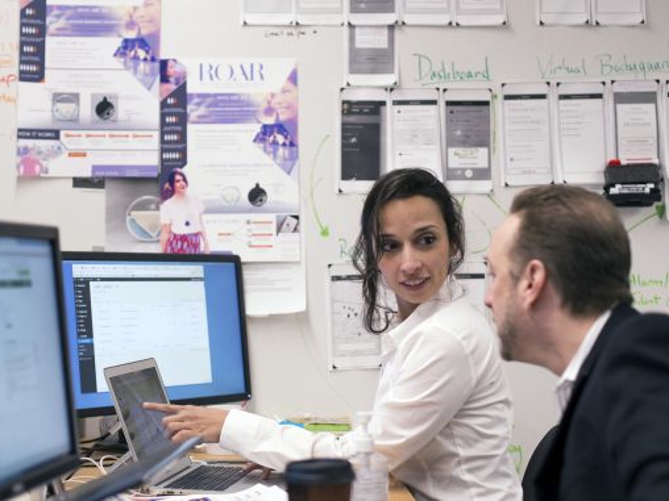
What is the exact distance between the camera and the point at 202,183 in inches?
90.0

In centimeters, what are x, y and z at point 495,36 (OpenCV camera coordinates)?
(47, -63, 238)

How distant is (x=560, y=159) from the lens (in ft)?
7.78

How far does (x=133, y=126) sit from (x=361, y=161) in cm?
65

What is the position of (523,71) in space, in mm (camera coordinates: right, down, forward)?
(550, -522, 2382)

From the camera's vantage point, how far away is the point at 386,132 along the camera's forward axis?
7.68ft

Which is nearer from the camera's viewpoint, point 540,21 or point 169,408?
point 169,408

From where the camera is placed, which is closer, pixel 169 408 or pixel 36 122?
pixel 169 408

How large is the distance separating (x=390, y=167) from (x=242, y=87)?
48cm

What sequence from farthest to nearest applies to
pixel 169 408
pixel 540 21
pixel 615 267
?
pixel 540 21 → pixel 169 408 → pixel 615 267

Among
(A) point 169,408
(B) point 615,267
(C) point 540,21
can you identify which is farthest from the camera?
(C) point 540,21

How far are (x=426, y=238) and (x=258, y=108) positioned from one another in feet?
2.47

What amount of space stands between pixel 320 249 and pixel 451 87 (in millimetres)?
604

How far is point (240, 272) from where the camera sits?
7.29ft

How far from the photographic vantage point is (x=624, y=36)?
2412 mm

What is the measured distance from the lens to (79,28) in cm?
228

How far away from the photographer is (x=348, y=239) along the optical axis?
2.30 m

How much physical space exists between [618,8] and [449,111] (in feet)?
1.92

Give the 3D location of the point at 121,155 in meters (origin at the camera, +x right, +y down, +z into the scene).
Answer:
(-0.60, -0.27, 2.26)

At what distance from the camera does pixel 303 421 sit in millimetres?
2184

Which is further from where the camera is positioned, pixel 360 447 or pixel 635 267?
pixel 635 267

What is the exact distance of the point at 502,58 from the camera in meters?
2.38

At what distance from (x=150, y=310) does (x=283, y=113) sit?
688 mm
